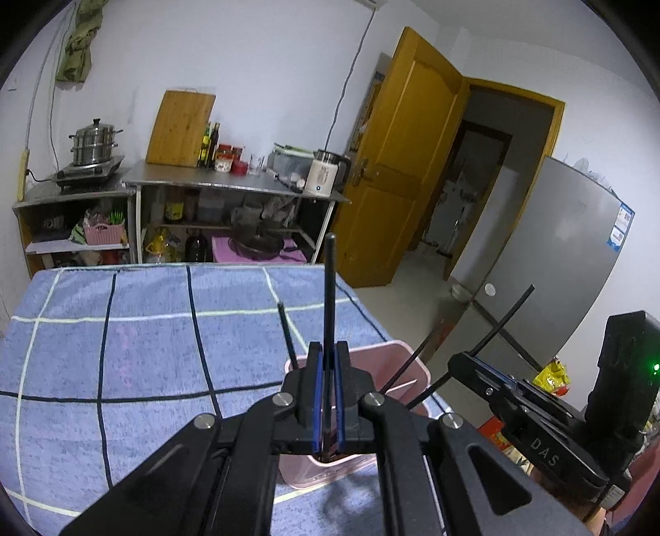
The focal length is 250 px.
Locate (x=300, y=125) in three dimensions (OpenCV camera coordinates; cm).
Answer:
(-16.2, -100.6, 138.3)

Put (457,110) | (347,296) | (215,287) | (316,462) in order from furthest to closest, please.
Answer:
(457,110) > (347,296) > (215,287) > (316,462)

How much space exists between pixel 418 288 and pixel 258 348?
2.281 m

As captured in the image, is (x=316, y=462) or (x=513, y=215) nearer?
(x=316, y=462)

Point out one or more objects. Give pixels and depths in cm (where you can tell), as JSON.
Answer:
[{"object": "pink organizer bin", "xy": [379, 358], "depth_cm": 27.6}, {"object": "upright black chopstick", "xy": [329, 297]}, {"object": "counter", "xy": [123, 351], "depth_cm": 27.2}]

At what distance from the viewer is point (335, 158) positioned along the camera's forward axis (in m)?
1.199

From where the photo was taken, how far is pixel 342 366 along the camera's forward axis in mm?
97

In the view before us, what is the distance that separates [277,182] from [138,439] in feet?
4.374

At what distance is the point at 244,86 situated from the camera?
3.516 feet

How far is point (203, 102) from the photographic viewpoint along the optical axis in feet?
3.256

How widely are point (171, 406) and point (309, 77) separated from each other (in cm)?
172.0

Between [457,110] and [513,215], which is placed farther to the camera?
[513,215]

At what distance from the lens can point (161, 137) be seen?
99.6cm

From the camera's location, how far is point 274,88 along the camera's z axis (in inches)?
45.35

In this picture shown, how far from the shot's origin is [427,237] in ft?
11.475

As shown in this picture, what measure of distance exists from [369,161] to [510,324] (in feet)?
3.824

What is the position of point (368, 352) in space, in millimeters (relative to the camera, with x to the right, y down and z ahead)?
(45, 73, 260)

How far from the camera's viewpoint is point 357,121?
5.002 feet
